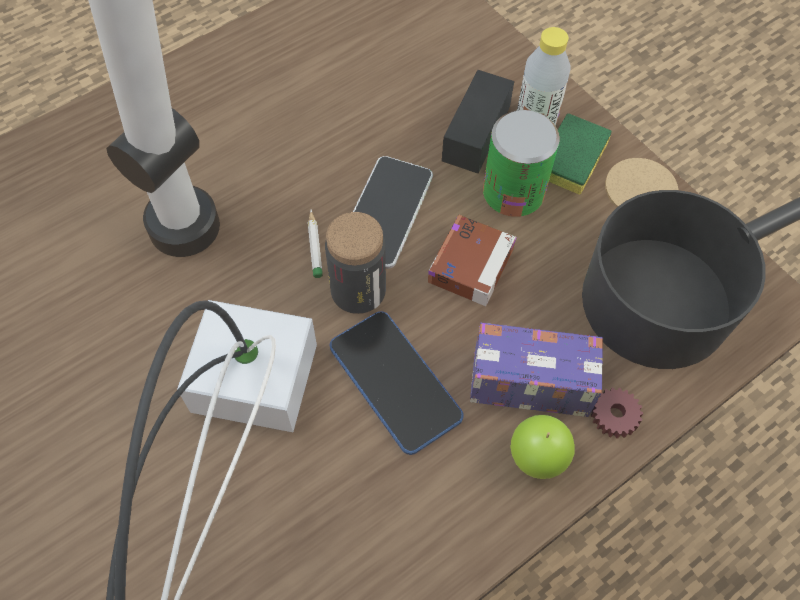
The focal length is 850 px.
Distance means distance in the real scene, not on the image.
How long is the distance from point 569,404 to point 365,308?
0.786ft

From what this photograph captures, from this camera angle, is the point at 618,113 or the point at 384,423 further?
the point at 618,113

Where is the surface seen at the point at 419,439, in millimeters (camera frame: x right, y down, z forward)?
(20, 142, 866)

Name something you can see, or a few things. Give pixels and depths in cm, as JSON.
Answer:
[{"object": "pencil", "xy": [314, 246], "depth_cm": 97.3}, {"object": "pot", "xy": [676, 276], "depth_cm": 96.5}]

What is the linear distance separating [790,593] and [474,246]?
3.134ft

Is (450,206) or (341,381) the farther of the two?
(450,206)

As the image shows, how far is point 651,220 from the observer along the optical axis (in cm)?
95.4

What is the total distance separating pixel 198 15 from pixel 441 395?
1.551 m

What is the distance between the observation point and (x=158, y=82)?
29.49 inches

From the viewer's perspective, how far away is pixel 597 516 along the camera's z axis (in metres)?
1.518

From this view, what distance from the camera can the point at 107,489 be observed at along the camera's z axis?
33.34 inches

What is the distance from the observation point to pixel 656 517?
151.8cm

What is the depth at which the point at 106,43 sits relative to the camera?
69.1cm

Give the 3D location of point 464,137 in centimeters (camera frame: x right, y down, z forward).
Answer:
(7.6, -19.1, 100.2)

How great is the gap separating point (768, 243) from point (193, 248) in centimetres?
131.2

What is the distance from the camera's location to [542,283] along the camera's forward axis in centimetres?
96.4

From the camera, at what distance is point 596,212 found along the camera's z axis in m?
1.011
